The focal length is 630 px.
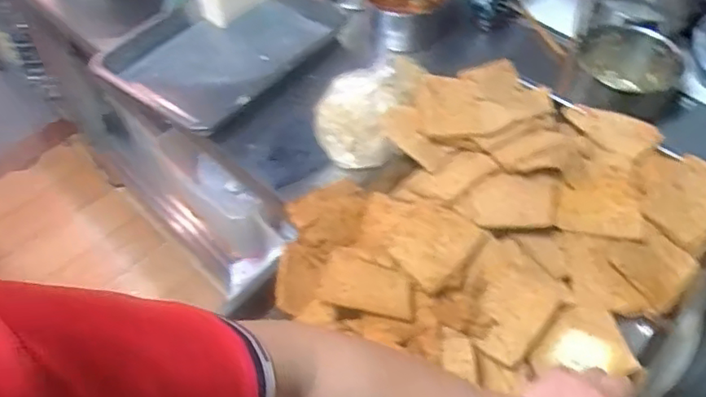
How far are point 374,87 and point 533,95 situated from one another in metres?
0.226

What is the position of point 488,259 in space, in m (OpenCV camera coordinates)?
(0.155, 0.069, 0.722)

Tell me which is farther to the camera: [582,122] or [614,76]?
[614,76]

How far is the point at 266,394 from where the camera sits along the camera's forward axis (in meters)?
0.376

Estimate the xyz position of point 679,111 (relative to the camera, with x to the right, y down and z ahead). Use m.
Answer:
(0.526, -0.140, 1.028)

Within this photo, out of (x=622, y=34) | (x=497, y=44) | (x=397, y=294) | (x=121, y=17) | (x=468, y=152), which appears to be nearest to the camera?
(x=397, y=294)

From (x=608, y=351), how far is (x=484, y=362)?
0.142 m

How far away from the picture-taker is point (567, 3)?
1253 millimetres

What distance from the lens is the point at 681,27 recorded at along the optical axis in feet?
3.589

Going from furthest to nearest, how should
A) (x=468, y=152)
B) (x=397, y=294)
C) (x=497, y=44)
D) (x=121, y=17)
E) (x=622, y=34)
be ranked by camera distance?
(x=121, y=17) → (x=497, y=44) → (x=622, y=34) → (x=468, y=152) → (x=397, y=294)

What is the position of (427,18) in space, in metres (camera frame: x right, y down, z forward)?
(0.139, -0.335, 1.170)

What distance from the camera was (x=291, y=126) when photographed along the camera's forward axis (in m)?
1.040

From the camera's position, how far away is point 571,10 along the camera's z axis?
4.100ft

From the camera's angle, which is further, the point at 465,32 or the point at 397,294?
the point at 465,32

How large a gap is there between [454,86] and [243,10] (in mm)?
568

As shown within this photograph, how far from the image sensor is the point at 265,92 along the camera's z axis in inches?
43.73

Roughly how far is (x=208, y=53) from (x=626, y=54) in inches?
29.68

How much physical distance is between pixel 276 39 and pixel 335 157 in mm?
371

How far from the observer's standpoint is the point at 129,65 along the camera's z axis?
3.861 ft

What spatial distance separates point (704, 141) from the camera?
104.2 centimetres

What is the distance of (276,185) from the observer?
1003 millimetres

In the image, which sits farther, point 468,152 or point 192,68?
point 192,68

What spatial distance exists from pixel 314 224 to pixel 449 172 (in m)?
0.209
